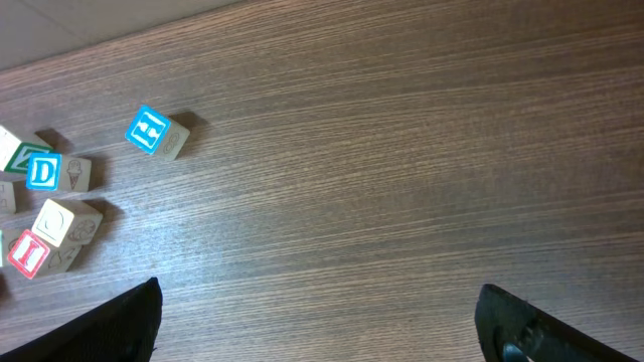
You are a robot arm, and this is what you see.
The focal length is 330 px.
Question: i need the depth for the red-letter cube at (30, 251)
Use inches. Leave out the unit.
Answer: 10.0

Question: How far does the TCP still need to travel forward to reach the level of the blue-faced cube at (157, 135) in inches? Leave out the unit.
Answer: 6.7

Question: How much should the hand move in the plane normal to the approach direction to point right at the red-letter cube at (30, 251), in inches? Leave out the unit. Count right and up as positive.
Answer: -9.0, -3.4

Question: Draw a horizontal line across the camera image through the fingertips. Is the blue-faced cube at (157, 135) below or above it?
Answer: above

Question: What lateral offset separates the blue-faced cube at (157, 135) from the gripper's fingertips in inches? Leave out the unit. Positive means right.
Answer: -4.9

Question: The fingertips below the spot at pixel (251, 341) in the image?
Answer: no

